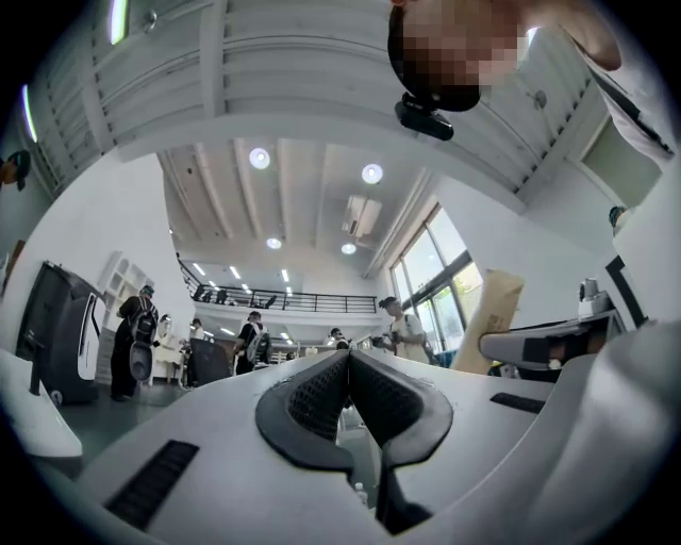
Range to the surface at 414,176? Measure in m.
4.32

From where this photo was taken, how far away is the surface at 233,141? Measure in m.
3.43

Which lies at the greater depth: the surface at 360,318 or the surface at 295,136?
surface at 360,318

The surface at 374,146 vs the surface at 464,205, which is nearer the lens?
surface at 374,146

If I'm looking through this camera, how far away is the surface at 429,326? Measure in m.
4.12

Could you work out the distance between the surface at 295,136 and the surface at 429,326? Measure in m.
4.93

